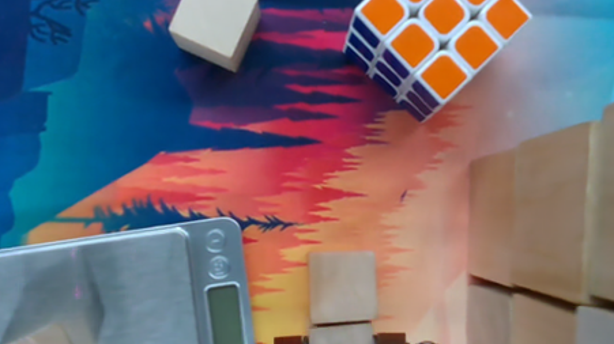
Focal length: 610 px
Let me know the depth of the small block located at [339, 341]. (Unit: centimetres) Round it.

27 centimetres

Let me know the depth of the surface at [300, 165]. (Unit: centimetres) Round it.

31 centimetres

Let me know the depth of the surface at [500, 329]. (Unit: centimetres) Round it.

26 centimetres

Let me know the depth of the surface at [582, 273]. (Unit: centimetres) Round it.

19 centimetres

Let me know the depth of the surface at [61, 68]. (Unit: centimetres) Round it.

30 centimetres

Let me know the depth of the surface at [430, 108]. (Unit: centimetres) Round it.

27 centimetres

